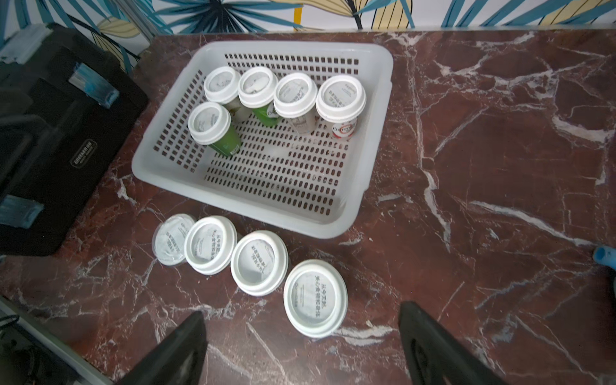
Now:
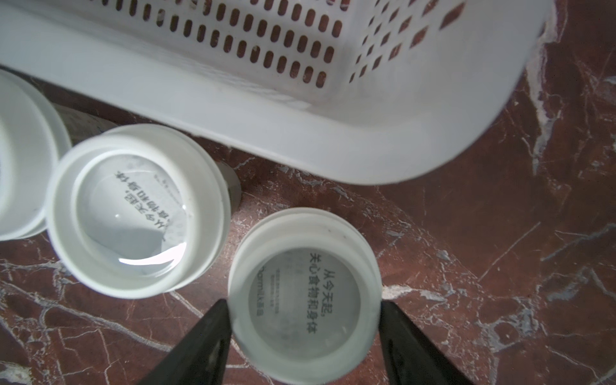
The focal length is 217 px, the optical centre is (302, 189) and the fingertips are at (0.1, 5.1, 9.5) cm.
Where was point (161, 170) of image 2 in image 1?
[267, 244]
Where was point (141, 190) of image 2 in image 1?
[258, 253]
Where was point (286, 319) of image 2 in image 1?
[307, 309]
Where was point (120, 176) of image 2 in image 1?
[252, 247]
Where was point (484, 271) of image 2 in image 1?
[438, 316]
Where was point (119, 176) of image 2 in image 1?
[252, 247]
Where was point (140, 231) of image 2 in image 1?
[253, 271]
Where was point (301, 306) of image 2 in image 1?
[313, 303]
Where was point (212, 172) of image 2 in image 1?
[283, 246]
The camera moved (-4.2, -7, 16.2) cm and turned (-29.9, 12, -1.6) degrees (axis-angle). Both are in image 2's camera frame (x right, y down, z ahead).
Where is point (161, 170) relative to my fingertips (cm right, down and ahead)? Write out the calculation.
Match in image 1: (267, 244)
Lens distortion: small
Corrected for the turn = (267, 244) rotated by (29.9, -12, 1.6) degrees = (216, 126)
Shift in x = 216 - 161 = 55 px
Pixels from centre = 216 - 302 = -86 px
Depth = (focal length * move right - pixels from centre * move ahead) / shift = (217 * (-4.2) - (-86) * 16.2) / 55 = (-911.4 - (-1393.2)) / 55 = 481.8 / 55 = 8.8 cm
Right of the camera = (x - centre x) * depth / focal length = (161 - 302) * 8.8 / 217 = -5.7 cm
Down from the camera = (y - centre y) * depth / focal length = (170 - 189) * 8.8 / 217 = -0.8 cm
Offset = (right, down, depth) - fingertips = (-5.7, -0.8, 8.8) - (0.1, 5.1, 9.5) = (-5.8, -5.9, -0.7) cm
Between the fingers? no
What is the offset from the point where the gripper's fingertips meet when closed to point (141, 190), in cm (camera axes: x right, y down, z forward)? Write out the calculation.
Match in image 1: (258, 253)
Lens distortion: small
Corrected for the turn = (258, 253) rotated by (29.9, -12, 1.6) degrees = (208, 135)
Shift in x = 208 - 141 = 67 px
Pixels from centre = 208 - 302 = -94 px
Depth = (focal length * move right - pixels from centre * move ahead) / shift = (217 * (-4.2) - (-94) * 16.2) / 67 = (-911.4 - (-1522.8)) / 67 = 611.4 / 67 = 9.1 cm
Right of the camera = (x - centre x) * depth / focal length = (141 - 302) * 9.1 / 217 = -6.8 cm
Down from the camera = (y - centre y) * depth / focal length = (190 - 189) * 9.1 / 217 = 0.0 cm
Offset = (right, down, depth) - fingertips = (-6.8, 0.0, 9.1) - (0.1, 5.1, 9.5) = (-6.9, -5.1, -0.4) cm
Between the fingers? no
